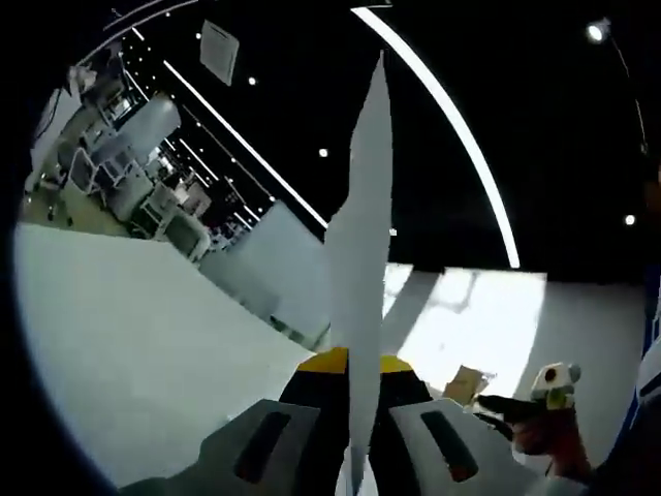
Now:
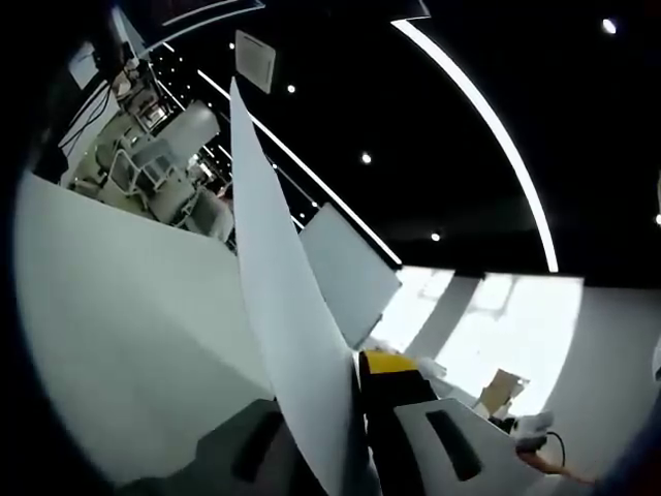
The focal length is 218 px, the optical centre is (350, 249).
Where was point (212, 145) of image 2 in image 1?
[173, 138]
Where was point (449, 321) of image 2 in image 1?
[409, 316]
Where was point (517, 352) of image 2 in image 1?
[481, 346]
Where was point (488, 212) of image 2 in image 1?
[447, 208]
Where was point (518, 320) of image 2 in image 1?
[480, 315]
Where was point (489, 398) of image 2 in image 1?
[453, 393]
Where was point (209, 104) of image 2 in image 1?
[172, 96]
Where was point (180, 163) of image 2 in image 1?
[140, 158]
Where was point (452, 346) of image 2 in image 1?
[414, 341]
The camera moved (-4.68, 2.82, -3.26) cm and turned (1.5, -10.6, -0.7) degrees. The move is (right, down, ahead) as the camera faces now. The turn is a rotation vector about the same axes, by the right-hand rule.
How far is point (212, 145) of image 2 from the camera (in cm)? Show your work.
Match in image 1: (173, 138)
Lens distortion: too large to triangulate
Estimated depth ≈ 552.7 cm
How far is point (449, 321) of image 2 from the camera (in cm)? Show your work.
Match in image 1: (409, 316)
Lens distortion: too large to triangulate
Estimated depth ≈ 290.3 cm
